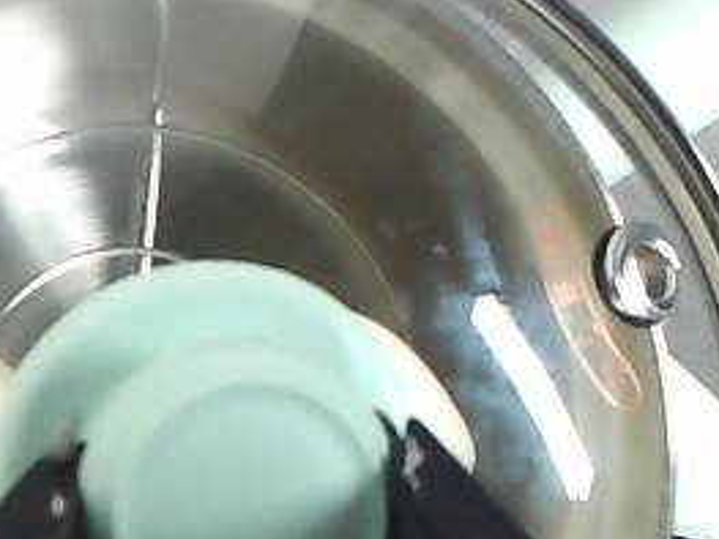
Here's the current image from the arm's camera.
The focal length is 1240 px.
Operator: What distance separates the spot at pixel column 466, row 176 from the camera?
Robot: Approximately 182 mm.
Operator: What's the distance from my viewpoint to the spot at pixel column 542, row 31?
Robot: 177 mm.
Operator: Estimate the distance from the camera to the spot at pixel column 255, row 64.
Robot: The spot at pixel column 255, row 64 sits about 185 mm away.
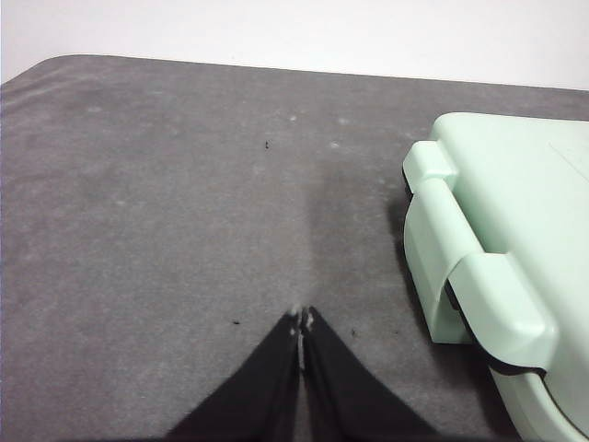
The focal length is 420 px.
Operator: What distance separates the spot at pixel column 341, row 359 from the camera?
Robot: Approximately 89 mm.
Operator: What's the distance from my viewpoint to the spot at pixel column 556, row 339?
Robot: 169 mm.
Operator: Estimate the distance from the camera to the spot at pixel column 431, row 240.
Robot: The spot at pixel column 431, row 240 sits about 242 mm away.
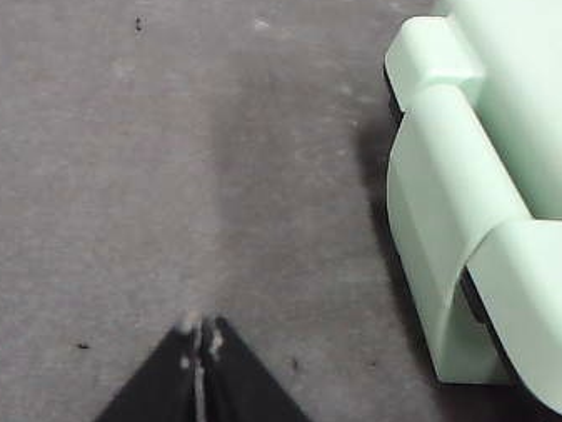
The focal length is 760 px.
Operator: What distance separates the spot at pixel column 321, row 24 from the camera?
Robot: Approximately 470 mm.
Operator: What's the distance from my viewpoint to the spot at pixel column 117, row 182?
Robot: 324 mm.
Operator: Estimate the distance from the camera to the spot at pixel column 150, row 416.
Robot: The spot at pixel column 150, row 416 sits about 89 mm away.
